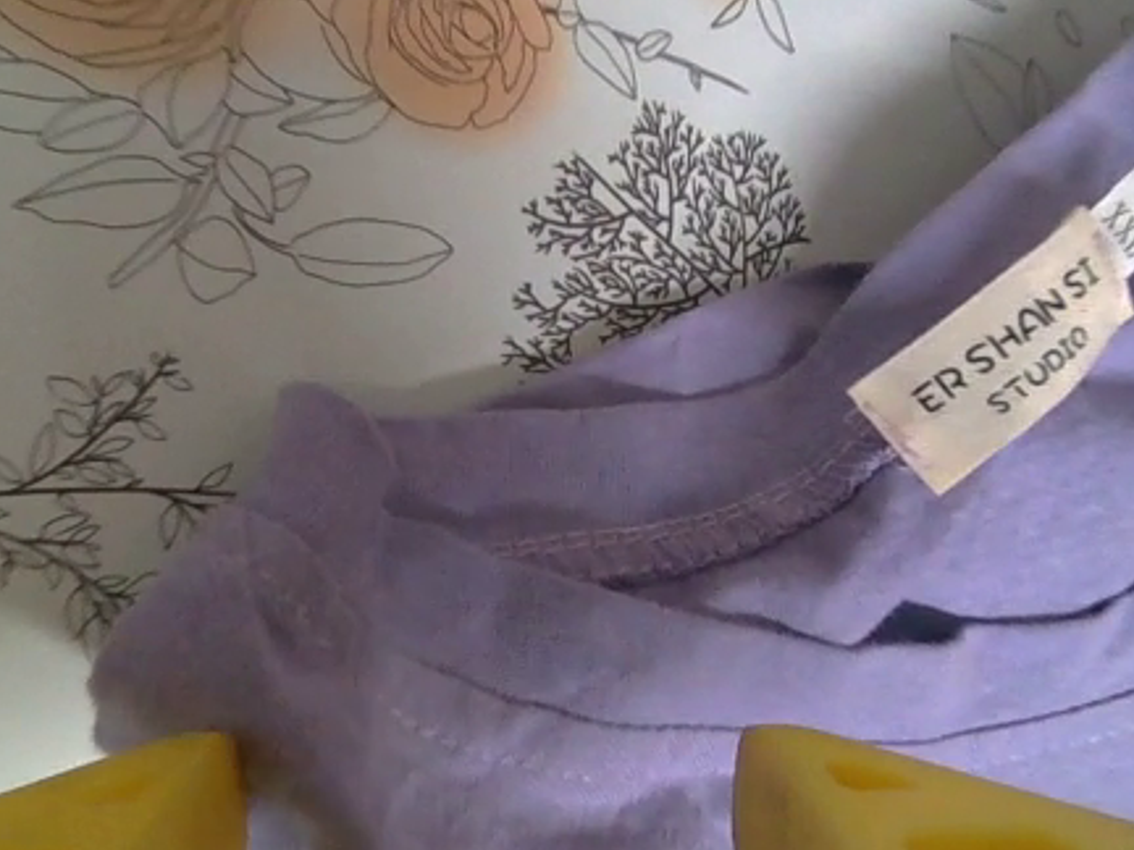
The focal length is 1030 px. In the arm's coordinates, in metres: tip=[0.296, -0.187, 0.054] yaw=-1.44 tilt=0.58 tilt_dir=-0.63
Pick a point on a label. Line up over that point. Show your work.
Label: pixel (1014, 352)
Where the gripper would land: (416, 710)
Error right in the image ≈ 0.073 m
Error up in the image ≈ 0.038 m
Image right, in the arm's axes = (cos(yaw), sin(yaw)) = (cos(-1.44), sin(-1.44)) = (0.130, -0.991)
Image up, in the arm's axes = (-sin(yaw), cos(yaw)) = (0.991, 0.130)
Move = error right · image right + error up · image up = 0.073 · (0.130, -0.991) + 0.038 · (0.991, 0.130) = (0.047, -0.067) m
Goal = tip + move = (0.296, -0.187) + (0.047, -0.067) = (0.343, -0.254) m
Distance to move = √(0.047² + (-0.067)²) = 0.082 m
Lined up to begin with (within 0.02 m)? 0.082 ≥ 0.02, so no
